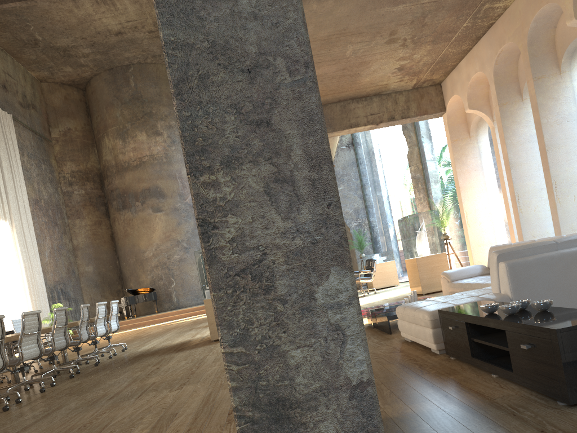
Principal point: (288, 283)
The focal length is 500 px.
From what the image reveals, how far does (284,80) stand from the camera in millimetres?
1513

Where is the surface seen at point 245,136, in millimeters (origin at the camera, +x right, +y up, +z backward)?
(-130, 447, -1508)

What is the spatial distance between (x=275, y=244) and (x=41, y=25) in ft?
69.1

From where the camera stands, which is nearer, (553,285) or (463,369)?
(463,369)

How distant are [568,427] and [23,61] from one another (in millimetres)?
23946

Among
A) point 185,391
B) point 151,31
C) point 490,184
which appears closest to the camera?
point 185,391

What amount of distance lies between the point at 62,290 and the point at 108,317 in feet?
39.4

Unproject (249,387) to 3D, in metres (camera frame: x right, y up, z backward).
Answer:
(-0.12, -0.32, -1.51)

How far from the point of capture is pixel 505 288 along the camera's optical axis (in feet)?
13.1

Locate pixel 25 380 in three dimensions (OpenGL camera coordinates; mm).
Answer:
(-3341, -1227, -6281)

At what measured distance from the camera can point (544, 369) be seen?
2404 mm

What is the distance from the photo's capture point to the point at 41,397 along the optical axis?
5730 mm

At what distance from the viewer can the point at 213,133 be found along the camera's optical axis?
1.50 meters

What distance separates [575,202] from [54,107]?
74.4 feet

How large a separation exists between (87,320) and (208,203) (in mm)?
7535

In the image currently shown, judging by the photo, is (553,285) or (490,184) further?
(490,184)

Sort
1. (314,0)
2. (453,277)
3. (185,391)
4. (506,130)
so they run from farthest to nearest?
(506,130) → (453,277) → (314,0) → (185,391)

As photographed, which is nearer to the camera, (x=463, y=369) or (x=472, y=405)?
(x=472, y=405)

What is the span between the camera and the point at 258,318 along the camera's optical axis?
1.51m

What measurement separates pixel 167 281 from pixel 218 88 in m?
21.6

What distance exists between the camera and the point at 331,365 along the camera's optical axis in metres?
1.52

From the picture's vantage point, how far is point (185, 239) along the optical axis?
22680 millimetres

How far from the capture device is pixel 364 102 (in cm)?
926
